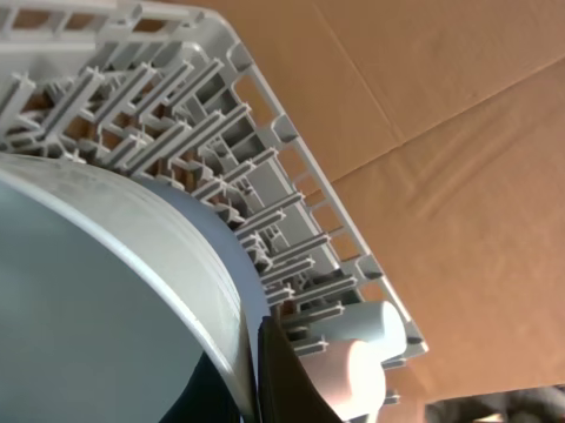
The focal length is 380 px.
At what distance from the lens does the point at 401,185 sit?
21.07 inches

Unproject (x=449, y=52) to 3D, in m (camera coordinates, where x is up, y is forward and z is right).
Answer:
(0.182, 0.449, 0.189)

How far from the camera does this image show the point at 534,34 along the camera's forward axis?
16.40 inches

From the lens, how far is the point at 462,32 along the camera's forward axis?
43.7 centimetres

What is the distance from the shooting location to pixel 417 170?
51.9 centimetres

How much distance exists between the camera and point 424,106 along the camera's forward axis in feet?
1.59

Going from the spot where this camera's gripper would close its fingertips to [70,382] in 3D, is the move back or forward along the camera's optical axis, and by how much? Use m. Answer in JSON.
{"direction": "forward", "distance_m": 0.029}

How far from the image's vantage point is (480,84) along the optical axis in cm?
45.2

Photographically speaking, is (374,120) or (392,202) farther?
(392,202)

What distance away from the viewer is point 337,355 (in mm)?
323

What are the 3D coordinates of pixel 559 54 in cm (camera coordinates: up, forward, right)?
(16.3, 41.7, 28.6)

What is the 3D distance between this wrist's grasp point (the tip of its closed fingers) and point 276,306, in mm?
312

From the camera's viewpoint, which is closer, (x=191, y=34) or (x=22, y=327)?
(x=22, y=327)

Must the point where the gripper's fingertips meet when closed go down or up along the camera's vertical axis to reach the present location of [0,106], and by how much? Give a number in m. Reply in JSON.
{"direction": "up", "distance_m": 0.098}

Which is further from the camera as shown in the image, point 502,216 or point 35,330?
point 502,216

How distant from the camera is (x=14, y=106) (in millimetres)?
213

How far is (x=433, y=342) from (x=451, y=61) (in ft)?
1.36

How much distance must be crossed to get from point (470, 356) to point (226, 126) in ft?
1.66

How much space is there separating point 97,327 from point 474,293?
0.56m

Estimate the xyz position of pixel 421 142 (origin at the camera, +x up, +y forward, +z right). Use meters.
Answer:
(0.088, 0.503, 0.177)

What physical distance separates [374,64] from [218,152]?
224 millimetres

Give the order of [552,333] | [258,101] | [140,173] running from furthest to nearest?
[552,333] > [258,101] > [140,173]

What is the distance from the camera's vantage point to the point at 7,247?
10.6cm

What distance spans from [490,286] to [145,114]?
50.0 centimetres

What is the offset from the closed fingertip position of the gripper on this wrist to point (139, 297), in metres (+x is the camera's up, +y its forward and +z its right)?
(0.009, 0.013, -0.034)

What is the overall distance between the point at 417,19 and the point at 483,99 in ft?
0.39

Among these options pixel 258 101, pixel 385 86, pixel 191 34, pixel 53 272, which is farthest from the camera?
pixel 385 86
